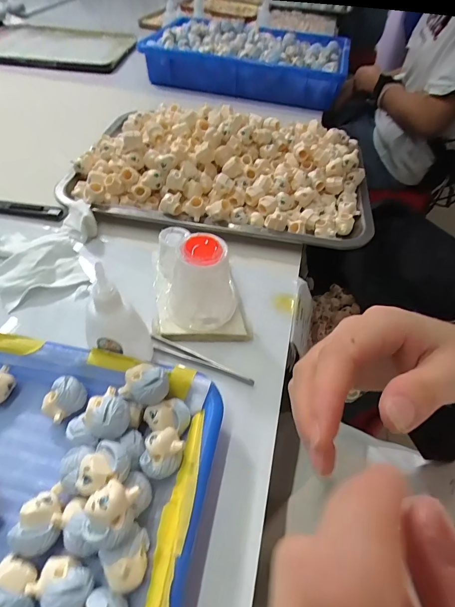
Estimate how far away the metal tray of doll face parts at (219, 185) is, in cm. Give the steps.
Endpoints: (73, 163), (371, 207)
Real span ≈ 36.5 cm
Apparent span = √((371 − 73)² + (207 − 163)²) = 301 px
Focal length ≈ 350 px
Distance = focal length × real span / apparent span = 350 × 36.5 / 301 = 42.4 cm
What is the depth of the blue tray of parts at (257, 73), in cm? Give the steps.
Endpoints: (138, 49), (346, 76)
Real span ≈ 39.0 cm
Apparent span = √((346 − 138)² + (76 − 49)²) = 210 px
Distance = focal length × real span / apparent span = 350 × 39.0 / 210 = 65.0 cm
